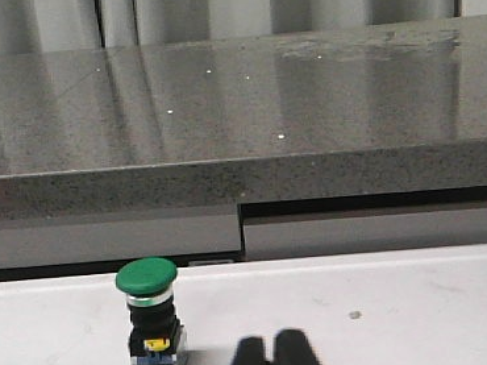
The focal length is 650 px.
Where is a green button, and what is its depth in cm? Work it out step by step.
Location: (148, 276)
Edges: (116, 276), (175, 276)
Size in pixels = 175 - 116 = 59 px
Physical size ≈ 3.6 cm
Distance from the camera = focal length * physical size / size in pixels = 650 * 3.6 / 59 = 39.7 cm
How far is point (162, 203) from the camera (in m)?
0.53
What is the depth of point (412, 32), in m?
0.98
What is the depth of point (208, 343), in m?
0.46
